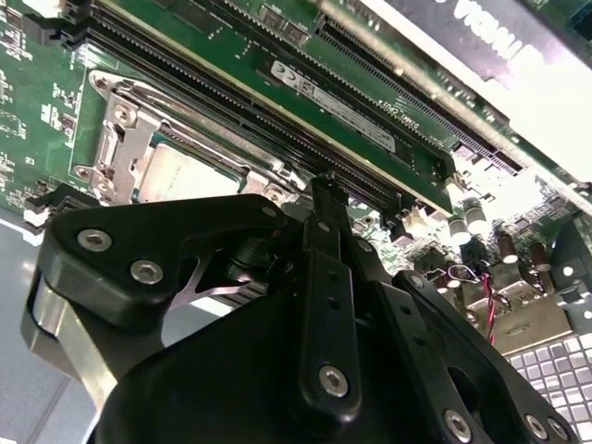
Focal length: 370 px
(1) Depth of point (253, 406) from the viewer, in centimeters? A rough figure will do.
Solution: About 6 centimeters
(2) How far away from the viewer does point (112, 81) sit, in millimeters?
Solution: About 139 millimeters
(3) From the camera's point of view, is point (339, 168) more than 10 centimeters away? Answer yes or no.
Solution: Yes
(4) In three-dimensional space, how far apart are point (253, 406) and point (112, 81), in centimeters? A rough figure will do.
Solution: About 13 centimeters
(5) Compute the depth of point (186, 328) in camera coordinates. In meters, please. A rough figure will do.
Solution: About 0.24 meters
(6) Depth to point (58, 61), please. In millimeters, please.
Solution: About 138 millimeters
